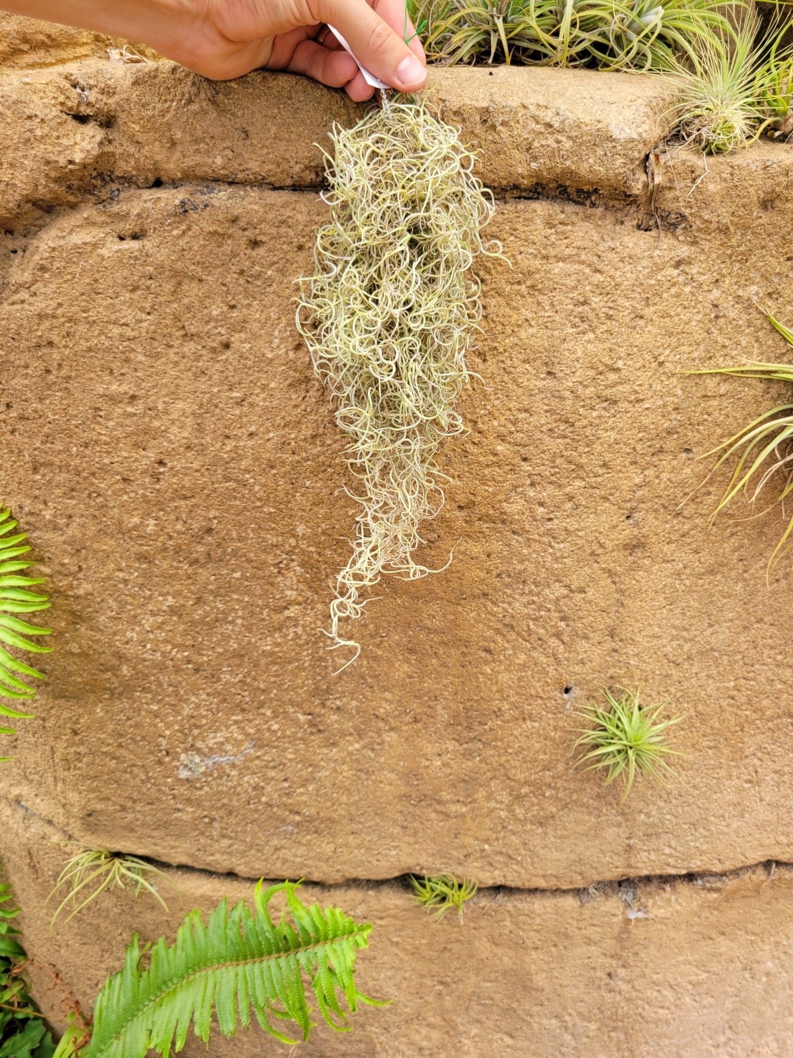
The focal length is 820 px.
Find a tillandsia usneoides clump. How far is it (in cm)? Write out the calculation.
Pixel: (394, 323)
Edges: (339, 670), (407, 103)
Size in pixels = √((407 − 339)² + (670 − 103)²) = 571 px
True size ≈ 27.3 cm
Distance = focal length × true size / size in pixels = 820 × 27.3 / 571 = 39.2 cm
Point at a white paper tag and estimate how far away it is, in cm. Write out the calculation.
Pixel: (362, 69)
Edges: (328, 22), (383, 90)
Size in pixels = √((383 − 328)² + (90 − 22)²) = 87 px
True size ≈ 4.1 cm
Distance = focal length × true size / size in pixels = 820 × 4.1 / 87 = 38.6 cm
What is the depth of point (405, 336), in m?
0.38
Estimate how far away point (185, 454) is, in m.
0.45
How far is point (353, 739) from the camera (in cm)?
52.0
